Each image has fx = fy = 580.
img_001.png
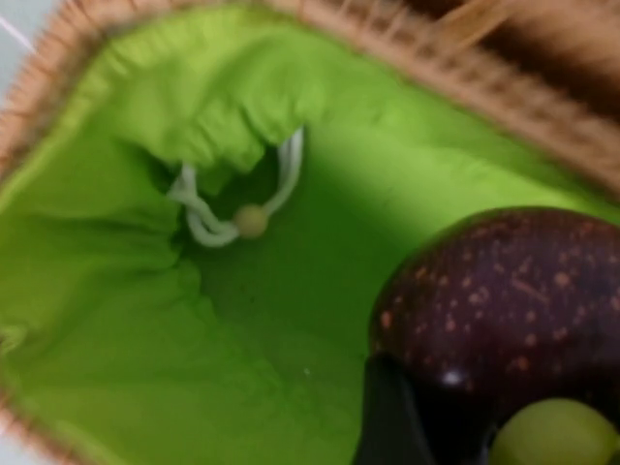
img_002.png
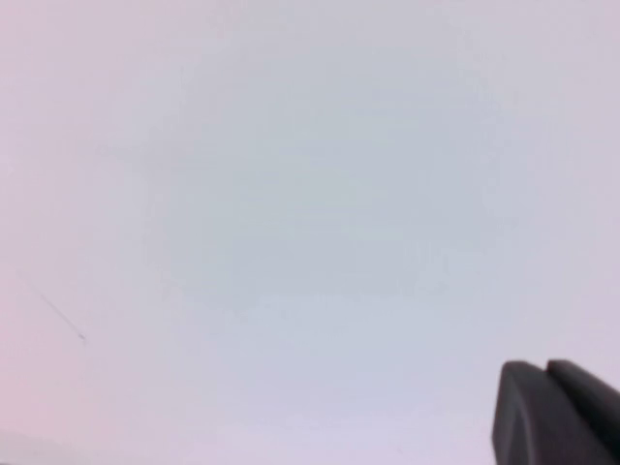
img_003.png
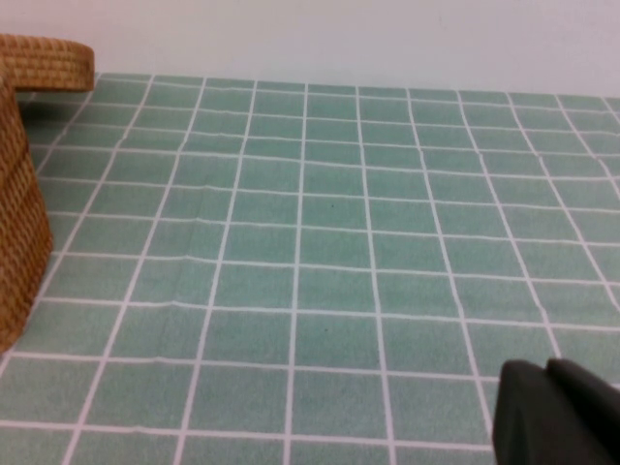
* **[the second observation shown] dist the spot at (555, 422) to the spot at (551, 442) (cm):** 0.6
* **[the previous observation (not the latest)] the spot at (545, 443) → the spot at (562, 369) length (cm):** 2.8
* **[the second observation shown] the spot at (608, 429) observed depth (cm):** 8.9
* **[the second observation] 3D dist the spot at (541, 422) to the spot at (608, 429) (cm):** 1.0
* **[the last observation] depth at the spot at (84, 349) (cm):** 30.5
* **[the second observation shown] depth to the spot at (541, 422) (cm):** 9.0
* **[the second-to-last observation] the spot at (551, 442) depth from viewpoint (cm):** 8.5
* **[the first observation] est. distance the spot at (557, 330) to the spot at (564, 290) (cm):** 0.7
